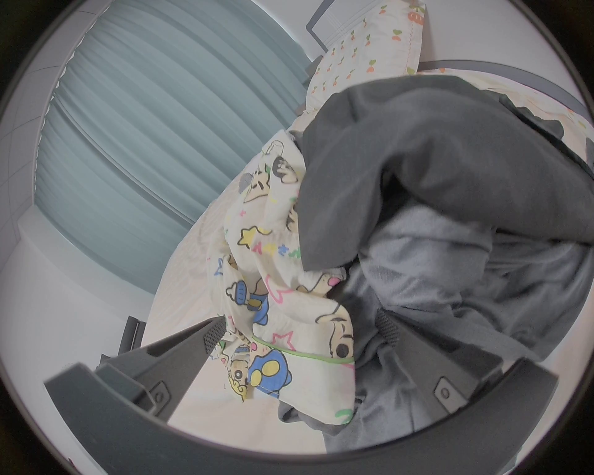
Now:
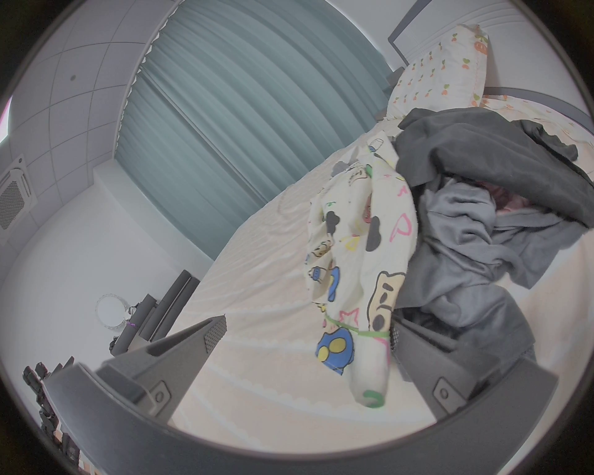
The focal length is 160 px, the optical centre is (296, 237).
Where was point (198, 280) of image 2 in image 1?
[144, 322]
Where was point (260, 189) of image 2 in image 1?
[186, 211]
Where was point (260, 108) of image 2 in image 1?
[171, 120]
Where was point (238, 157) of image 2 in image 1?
[154, 179]
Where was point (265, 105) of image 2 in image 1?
[176, 116]
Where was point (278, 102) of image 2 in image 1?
[190, 111]
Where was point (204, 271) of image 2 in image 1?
[148, 310]
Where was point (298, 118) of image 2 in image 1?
[213, 125]
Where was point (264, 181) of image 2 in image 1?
[187, 201]
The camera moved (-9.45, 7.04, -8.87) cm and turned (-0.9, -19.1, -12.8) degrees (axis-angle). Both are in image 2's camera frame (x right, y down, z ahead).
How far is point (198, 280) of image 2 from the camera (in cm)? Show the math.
Same point in image 1: (144, 322)
Lens distortion: too large to triangulate
Estimated depth ≈ 227.9 cm
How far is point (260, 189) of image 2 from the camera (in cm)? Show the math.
Same point in image 1: (186, 211)
Lens distortion: too large to triangulate
Estimated depth ≈ 163.0 cm
